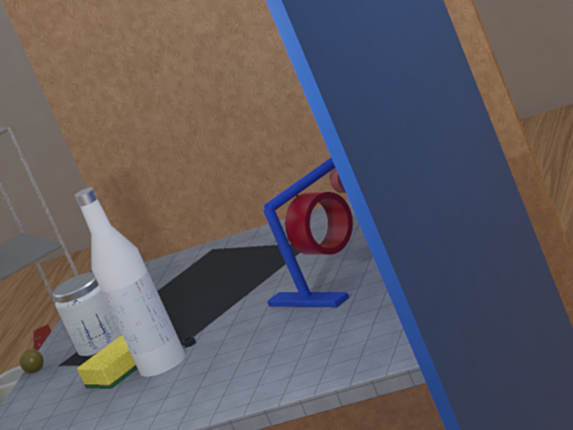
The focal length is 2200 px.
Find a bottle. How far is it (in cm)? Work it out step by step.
Location: (130, 293)
Endpoints: (83, 190), (166, 371)
Apparent size = √((166 − 83)² + (371 − 190)²) = 199 px
Real size ≈ 30.7 cm
Distance from the camera = focal length × real size ÷ apparent size = 2200 × 30.7 ÷ 199 = 339.4 cm
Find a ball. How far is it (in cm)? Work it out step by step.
Location: (31, 361)
Endpoints: (28, 349), (34, 372)
Apparent size = √((34 − 28)² + (372 − 349)²) = 24 px
Real size ≈ 3.8 cm
Distance from the camera = focal length × real size ÷ apparent size = 2200 × 3.8 ÷ 24 = 348.3 cm
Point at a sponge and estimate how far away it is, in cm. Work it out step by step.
Location: (108, 366)
Endpoints: (85, 385), (129, 352)
Apparent size = √((129 − 85)² + (385 − 352)²) = 55 px
Real size ≈ 8.7 cm
Distance from the camera = focal length × real size ÷ apparent size = 2200 × 8.7 ÷ 55 = 348.0 cm
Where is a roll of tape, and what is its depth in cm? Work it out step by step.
Location: (302, 226)
Endpoints: (285, 223), (352, 223)
Apparent size = 352 − 285 = 67 px
Real size ≈ 10.6 cm
Distance from the camera = focal length × real size ÷ apparent size = 2200 × 10.6 ÷ 67 = 348.1 cm
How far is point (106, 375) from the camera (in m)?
3.38
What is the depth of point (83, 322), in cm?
352.6
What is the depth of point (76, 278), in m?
3.57
